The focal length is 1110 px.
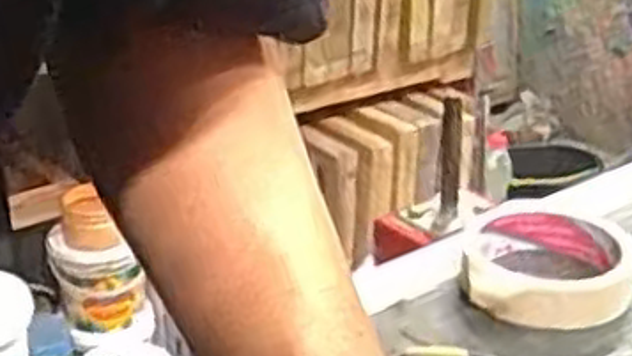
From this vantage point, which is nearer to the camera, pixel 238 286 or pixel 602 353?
pixel 238 286

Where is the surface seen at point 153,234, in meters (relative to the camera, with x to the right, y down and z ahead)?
(-0.054, 0.019, 0.373)

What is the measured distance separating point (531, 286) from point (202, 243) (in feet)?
0.805

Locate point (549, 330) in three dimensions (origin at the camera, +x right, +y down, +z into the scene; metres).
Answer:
(0.116, 0.075, 0.552)

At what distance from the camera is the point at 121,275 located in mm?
1459

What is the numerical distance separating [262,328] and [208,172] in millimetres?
62

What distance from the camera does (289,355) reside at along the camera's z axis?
313 millimetres

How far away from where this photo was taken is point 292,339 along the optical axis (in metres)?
0.315

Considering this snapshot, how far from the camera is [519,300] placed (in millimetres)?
549

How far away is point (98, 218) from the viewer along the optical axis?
143.3cm

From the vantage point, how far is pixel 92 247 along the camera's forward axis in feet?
4.730

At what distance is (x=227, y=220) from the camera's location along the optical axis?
347 mm

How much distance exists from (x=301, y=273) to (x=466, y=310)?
255 millimetres

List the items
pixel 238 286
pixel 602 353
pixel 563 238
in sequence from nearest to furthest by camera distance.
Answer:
pixel 238 286
pixel 602 353
pixel 563 238

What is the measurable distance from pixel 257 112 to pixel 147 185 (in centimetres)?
4.5

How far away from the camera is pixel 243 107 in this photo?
380 mm

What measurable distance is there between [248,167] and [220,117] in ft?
0.073

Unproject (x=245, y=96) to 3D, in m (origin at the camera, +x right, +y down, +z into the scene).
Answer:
(-0.024, -0.028, 0.382)

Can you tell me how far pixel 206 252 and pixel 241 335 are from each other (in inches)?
1.28

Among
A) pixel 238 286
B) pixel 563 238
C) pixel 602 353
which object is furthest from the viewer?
pixel 563 238

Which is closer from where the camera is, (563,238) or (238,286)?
(238,286)

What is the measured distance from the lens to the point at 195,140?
14.50 inches
